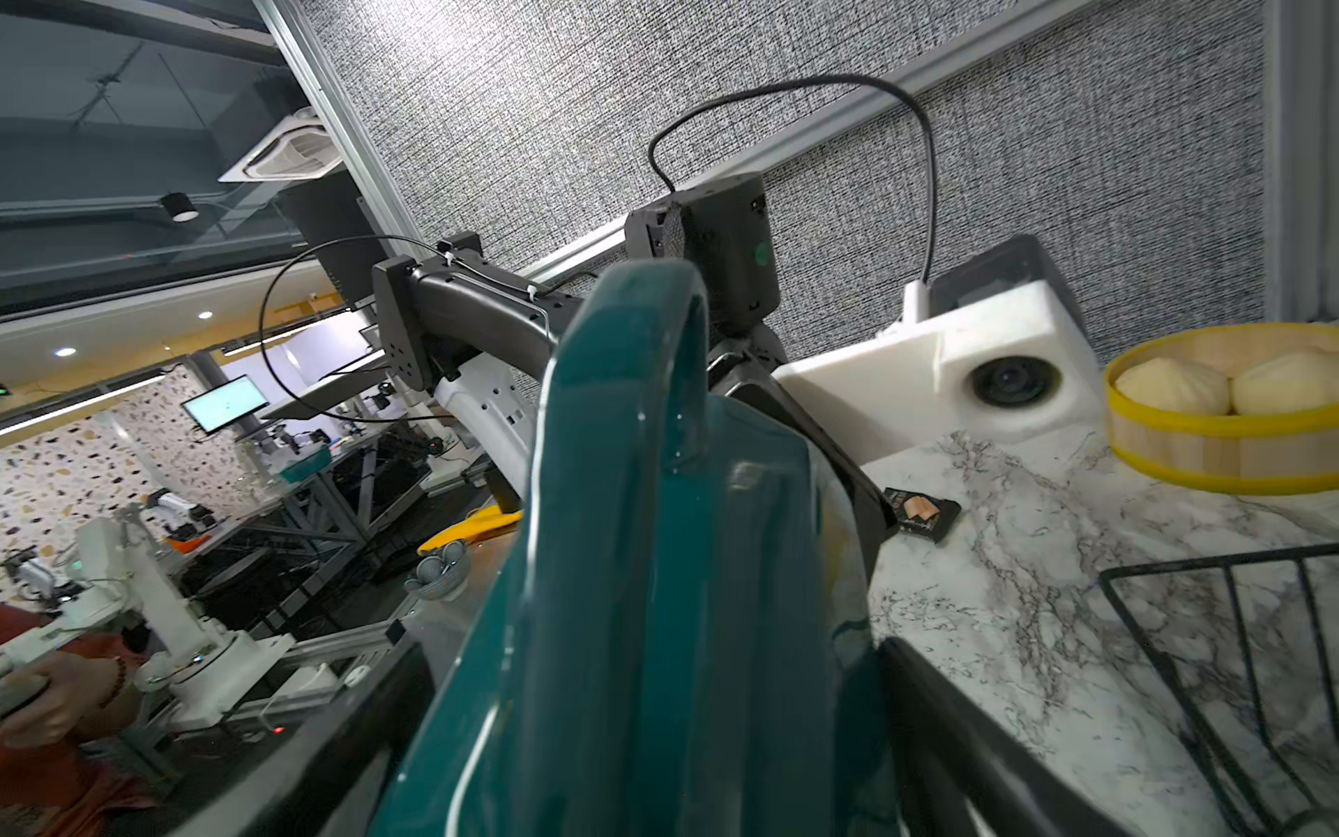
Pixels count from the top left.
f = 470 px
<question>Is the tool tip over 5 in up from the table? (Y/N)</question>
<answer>Y</answer>
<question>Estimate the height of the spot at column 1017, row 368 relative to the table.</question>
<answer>It's 12.1 in up.</answer>
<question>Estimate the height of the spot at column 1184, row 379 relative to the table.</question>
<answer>It's 3.2 in up.</answer>
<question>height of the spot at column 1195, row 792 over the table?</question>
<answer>Its height is 0.0 in.</answer>
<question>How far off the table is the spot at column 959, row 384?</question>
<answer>It's 12.1 in up.</answer>
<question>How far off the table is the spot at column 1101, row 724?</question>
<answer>Its height is 0.0 in.</answer>
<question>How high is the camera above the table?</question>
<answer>It's 14.7 in up.</answer>
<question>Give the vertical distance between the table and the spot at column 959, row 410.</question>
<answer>Its height is 11.8 in.</answer>
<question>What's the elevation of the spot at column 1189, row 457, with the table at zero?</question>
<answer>Its height is 1.6 in.</answer>
